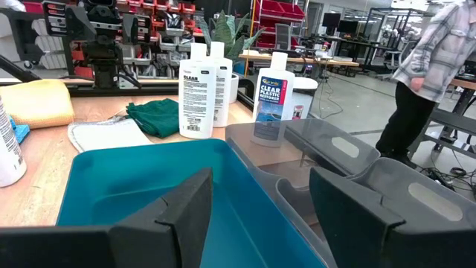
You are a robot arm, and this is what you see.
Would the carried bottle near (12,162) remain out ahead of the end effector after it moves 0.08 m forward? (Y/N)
Y

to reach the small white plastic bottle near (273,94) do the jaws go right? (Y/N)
Y

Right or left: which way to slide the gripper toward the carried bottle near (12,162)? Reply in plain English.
To center on the carried bottle near (12,162), the arm must translate left.

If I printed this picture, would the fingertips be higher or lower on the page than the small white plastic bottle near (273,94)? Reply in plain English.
In the picture, the fingertips appear lower than the small white plastic bottle near (273,94).

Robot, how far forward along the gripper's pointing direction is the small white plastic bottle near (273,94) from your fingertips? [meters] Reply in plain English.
Looking down the gripper's axis, the fingertips are behind the small white plastic bottle near (273,94) by 0.347 m.

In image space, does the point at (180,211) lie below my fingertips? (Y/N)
Y.

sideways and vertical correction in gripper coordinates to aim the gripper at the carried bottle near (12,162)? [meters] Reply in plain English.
The alignment correction needed for the carried bottle near (12,162) in the gripper's frame is 0.304 m left and 0.086 m down.

